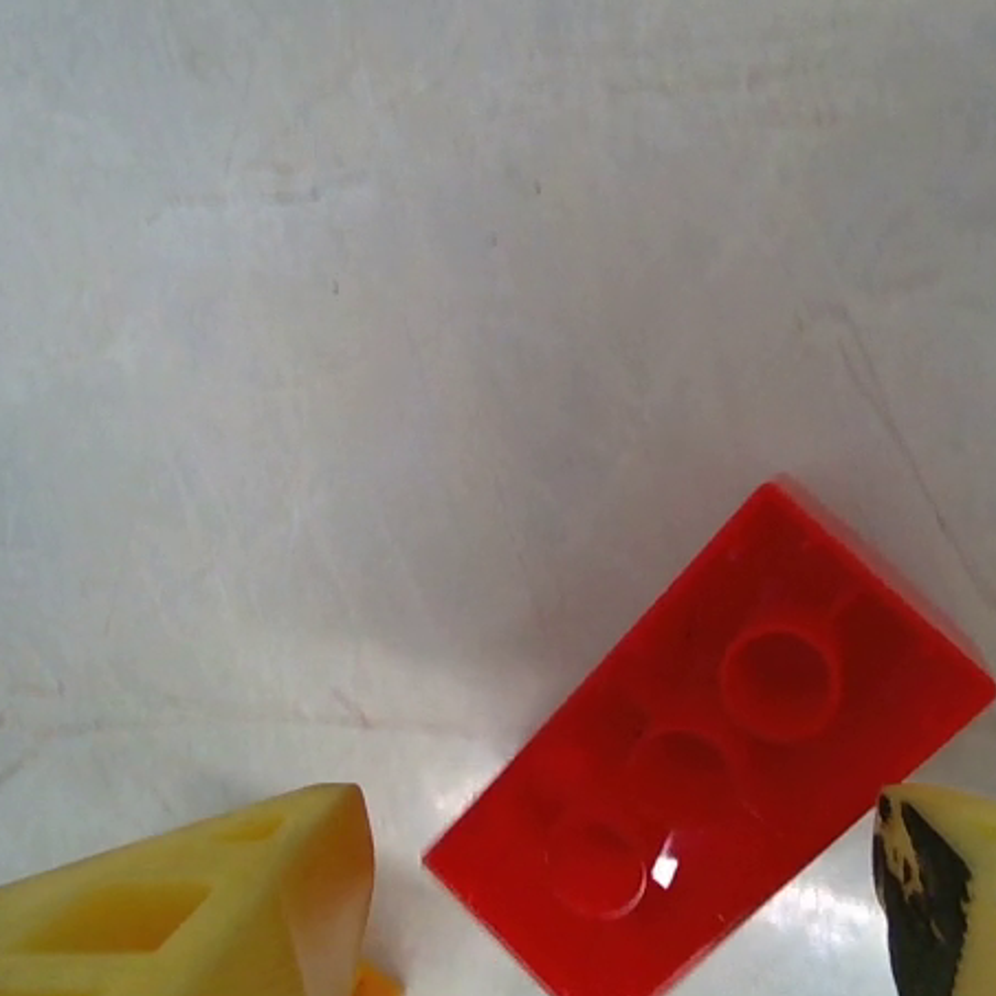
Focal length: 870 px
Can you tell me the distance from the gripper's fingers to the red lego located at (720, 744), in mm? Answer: ~14 mm.
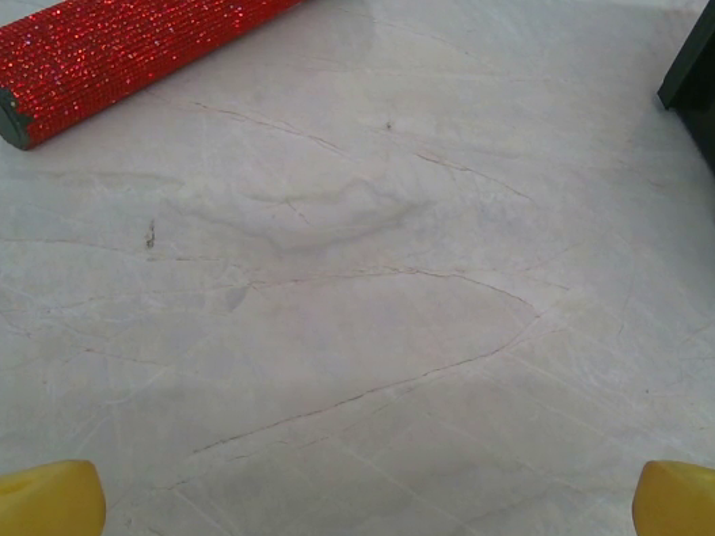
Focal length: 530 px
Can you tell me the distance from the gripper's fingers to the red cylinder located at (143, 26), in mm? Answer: ~211 mm.
